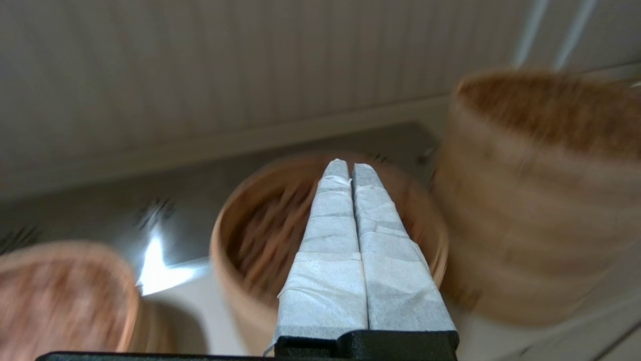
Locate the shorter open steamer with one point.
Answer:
(226, 240)

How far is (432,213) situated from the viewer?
414mm

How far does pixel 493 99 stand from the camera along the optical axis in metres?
0.48

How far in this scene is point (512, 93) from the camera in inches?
19.11

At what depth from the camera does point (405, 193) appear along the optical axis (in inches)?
17.57

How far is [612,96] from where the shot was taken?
435mm
